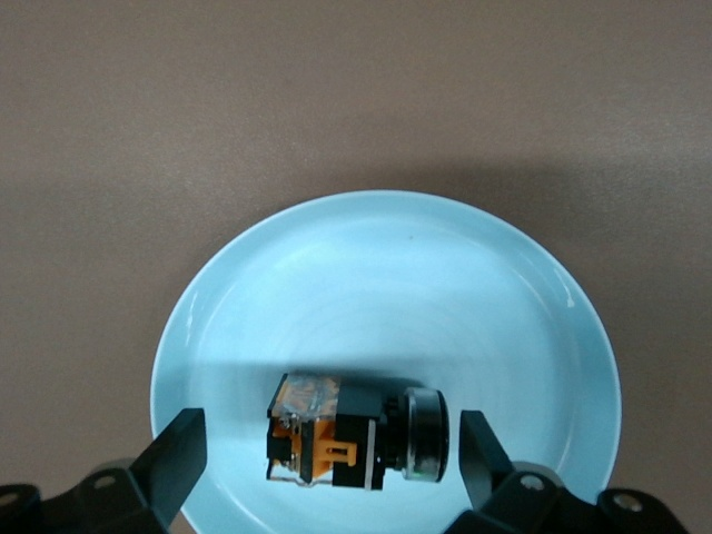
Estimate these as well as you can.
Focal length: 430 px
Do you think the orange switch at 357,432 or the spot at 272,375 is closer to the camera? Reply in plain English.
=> Depth-wise, of the orange switch at 357,432 and the spot at 272,375, the nearer is the orange switch at 357,432.
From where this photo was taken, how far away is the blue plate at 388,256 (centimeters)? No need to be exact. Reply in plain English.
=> The blue plate at 388,256 lies at roughly 17 centimeters from the camera.
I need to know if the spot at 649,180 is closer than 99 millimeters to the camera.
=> Nope
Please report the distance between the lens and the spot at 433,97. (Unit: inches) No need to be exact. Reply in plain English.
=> The spot at 433,97 lies at roughly 6 inches from the camera.
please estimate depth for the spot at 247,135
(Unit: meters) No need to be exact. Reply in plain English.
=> Relative to the camera, the spot at 247,135 sits at a depth of 0.17 meters.
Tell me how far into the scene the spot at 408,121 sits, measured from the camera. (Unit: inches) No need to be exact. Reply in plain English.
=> From the lens, the spot at 408,121 is about 7 inches away.
